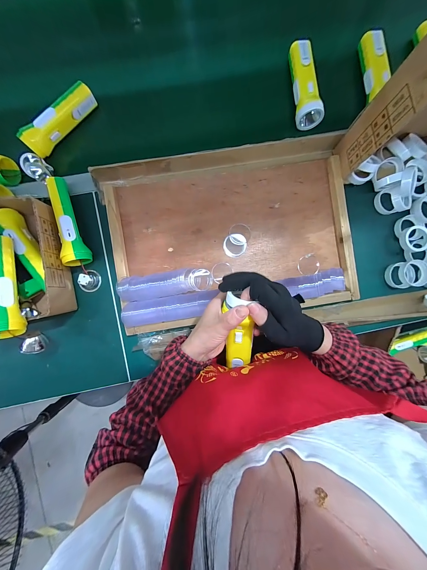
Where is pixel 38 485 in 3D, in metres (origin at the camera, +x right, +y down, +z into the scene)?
(-0.961, 1.100, 1.152)

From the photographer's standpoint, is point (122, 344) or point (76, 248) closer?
point (76, 248)

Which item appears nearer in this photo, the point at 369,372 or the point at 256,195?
the point at 369,372

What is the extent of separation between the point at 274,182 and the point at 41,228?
0.45 meters

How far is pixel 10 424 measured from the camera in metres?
1.06

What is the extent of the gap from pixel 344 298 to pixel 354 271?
58 mm

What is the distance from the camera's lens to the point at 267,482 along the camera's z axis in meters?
0.16

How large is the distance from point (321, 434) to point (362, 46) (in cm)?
74.2

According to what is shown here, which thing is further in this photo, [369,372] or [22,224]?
[22,224]

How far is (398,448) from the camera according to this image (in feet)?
0.60

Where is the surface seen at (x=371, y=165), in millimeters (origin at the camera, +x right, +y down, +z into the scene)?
(321, -244, 428)

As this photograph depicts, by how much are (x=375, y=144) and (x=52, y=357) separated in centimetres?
71.3

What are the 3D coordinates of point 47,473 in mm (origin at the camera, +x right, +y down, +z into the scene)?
(-937, 1065, 1186)

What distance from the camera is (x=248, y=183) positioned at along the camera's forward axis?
0.44m

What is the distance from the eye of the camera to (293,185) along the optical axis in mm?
443

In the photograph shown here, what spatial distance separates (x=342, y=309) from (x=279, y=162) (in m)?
0.33

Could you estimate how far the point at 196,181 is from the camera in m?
0.43

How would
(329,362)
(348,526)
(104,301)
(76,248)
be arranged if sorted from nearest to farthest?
(348,526)
(329,362)
(76,248)
(104,301)

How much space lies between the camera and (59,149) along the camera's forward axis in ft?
1.46

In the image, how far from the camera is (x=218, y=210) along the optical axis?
0.44 metres

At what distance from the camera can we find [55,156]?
44.4 centimetres

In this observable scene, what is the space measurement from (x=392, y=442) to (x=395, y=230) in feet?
1.45

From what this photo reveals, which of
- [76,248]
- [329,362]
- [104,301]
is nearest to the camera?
[329,362]
